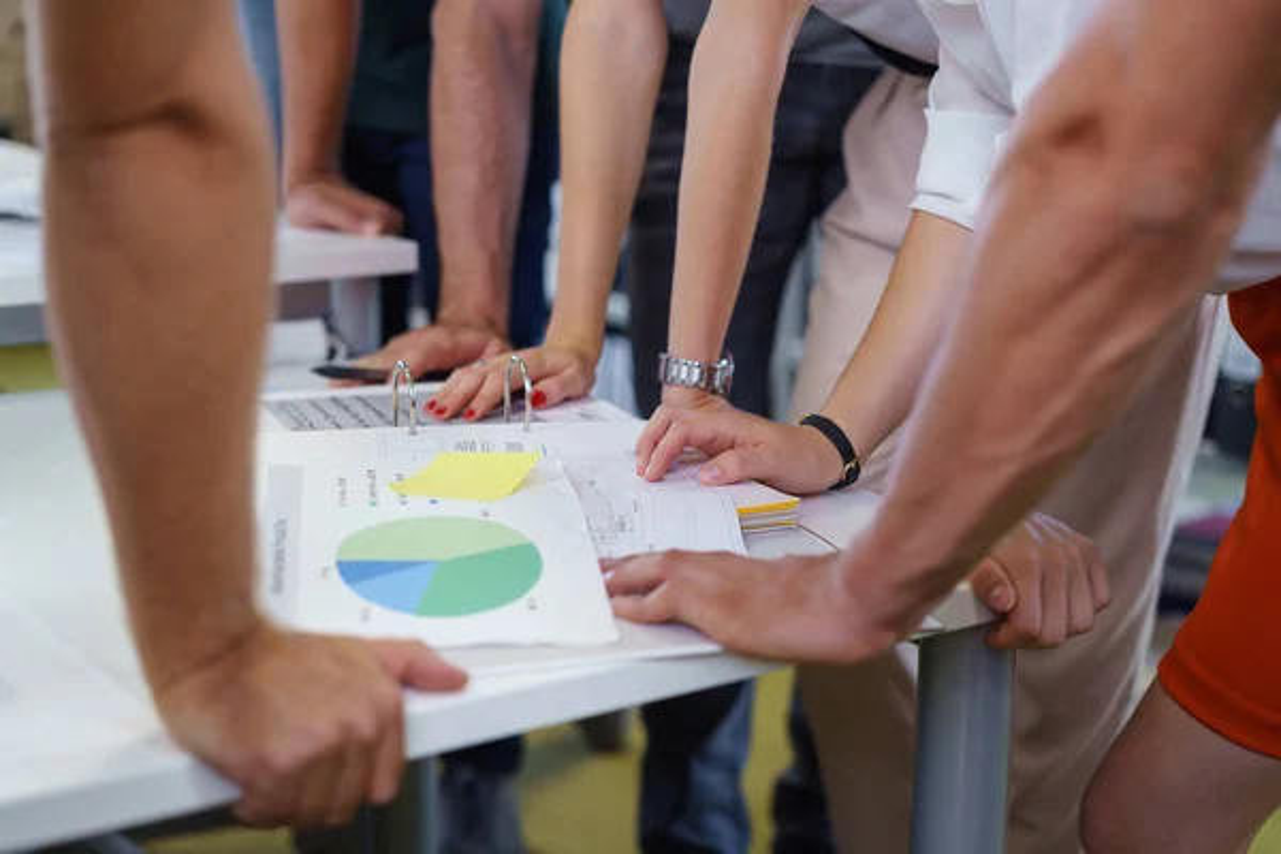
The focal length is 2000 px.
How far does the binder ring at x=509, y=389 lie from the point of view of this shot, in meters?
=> 1.394 m
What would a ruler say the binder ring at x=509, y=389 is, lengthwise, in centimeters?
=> 5.4 cm
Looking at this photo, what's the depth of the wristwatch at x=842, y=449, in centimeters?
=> 130.0 cm
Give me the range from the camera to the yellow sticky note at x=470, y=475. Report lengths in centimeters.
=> 121.9 cm
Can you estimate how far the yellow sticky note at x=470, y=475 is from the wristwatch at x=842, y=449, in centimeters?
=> 24.9 cm
